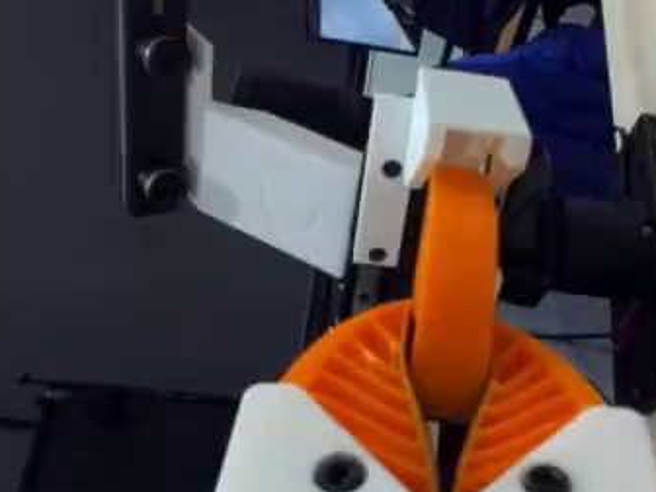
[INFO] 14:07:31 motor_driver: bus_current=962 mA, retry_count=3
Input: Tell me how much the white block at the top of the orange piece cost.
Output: Can't tell from a photo.
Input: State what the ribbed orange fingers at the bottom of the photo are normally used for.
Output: They are normally used for gripping and holding objects.
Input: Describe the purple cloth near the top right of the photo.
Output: The cloth near the top right is blue, not purple.
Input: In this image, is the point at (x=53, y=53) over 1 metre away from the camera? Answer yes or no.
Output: yes
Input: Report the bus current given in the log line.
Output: The bus current is 962 mA.
